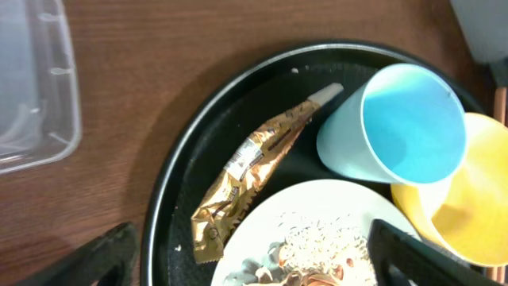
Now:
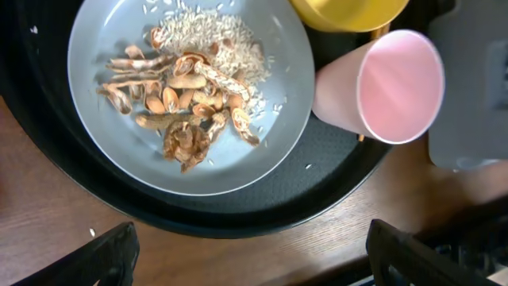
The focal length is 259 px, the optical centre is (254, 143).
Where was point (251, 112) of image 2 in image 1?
out of view
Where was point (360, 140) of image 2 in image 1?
out of view
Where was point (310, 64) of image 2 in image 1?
hidden
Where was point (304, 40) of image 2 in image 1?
hidden
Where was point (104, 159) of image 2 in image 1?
out of view
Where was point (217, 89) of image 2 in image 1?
out of view
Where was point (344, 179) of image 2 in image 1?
out of view
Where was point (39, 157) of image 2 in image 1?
out of view
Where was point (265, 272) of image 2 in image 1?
out of view
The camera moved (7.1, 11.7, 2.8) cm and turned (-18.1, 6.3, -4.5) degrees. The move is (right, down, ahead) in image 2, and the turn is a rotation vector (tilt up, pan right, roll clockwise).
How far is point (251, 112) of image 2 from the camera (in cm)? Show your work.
Match in image 1: out of view, so can't triangulate
Estimated depth ≈ 22.9 cm
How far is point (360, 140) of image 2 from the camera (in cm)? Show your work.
Match in image 1: out of view, so can't triangulate
Estimated depth ≈ 27.1 cm
